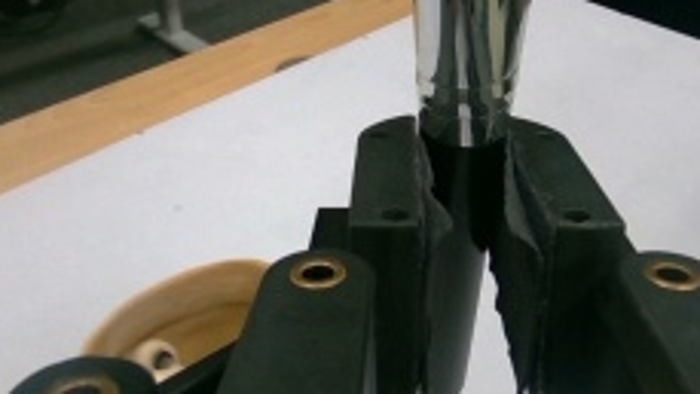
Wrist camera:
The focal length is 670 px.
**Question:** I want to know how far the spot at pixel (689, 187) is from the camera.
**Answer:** approx. 15.0 inches

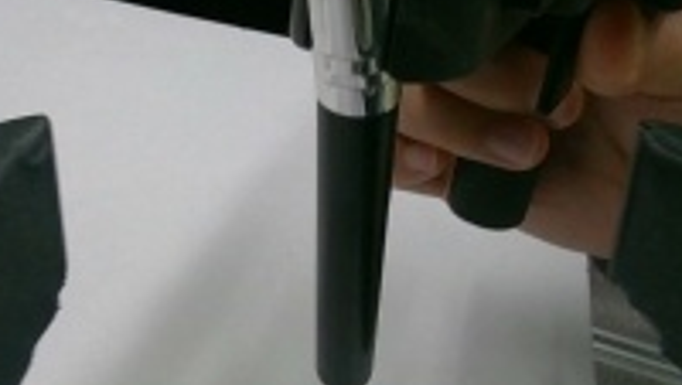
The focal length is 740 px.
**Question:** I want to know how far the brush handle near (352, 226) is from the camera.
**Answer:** approx. 4.6 inches

